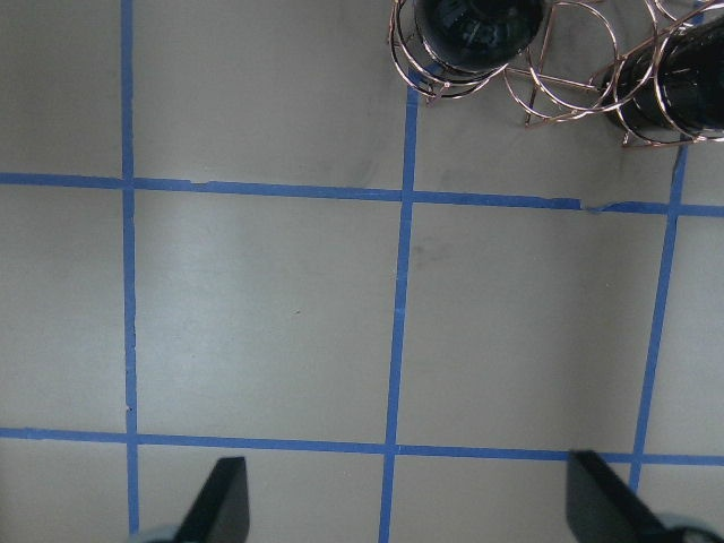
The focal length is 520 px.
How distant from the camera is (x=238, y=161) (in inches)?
17.80

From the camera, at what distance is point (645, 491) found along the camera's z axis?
506mm

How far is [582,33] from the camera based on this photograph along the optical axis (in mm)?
437

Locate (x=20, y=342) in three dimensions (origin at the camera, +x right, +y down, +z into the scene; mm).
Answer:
(-318, 68, 476)

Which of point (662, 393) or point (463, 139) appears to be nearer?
point (463, 139)

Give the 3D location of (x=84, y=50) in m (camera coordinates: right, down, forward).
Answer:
(-0.239, -0.183, 0.436)

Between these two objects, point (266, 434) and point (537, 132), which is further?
point (266, 434)

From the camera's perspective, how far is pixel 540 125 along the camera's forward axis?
0.446 metres

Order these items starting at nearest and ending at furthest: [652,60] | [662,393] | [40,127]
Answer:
[652,60] < [40,127] < [662,393]

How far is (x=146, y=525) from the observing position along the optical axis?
50.7cm

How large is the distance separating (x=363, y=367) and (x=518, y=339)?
0.145 metres

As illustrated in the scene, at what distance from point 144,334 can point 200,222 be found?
11.7 cm

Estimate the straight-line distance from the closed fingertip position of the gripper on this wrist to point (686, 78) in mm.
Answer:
297

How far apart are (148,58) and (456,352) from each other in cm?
37.0

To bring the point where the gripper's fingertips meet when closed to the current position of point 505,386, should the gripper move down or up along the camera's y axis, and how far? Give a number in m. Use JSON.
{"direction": "down", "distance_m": 0.050}

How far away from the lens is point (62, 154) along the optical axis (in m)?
0.450

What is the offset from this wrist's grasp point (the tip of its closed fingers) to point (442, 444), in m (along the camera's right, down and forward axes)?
(0.059, 0.107, 0.336)

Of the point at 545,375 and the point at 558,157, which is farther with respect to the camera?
the point at 545,375

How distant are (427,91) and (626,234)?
218 mm

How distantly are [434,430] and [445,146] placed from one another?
0.262 m

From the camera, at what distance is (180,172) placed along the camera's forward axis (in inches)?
17.84

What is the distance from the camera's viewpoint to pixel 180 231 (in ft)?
1.513

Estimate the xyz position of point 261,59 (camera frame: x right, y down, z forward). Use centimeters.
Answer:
(-9.0, -17.5, 43.9)

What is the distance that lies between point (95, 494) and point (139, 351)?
15.4cm

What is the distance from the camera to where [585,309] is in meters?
0.476

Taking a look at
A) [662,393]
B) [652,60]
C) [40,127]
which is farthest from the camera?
[662,393]

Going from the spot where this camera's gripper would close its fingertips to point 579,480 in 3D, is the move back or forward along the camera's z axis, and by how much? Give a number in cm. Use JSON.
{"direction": "back", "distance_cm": 2.3}
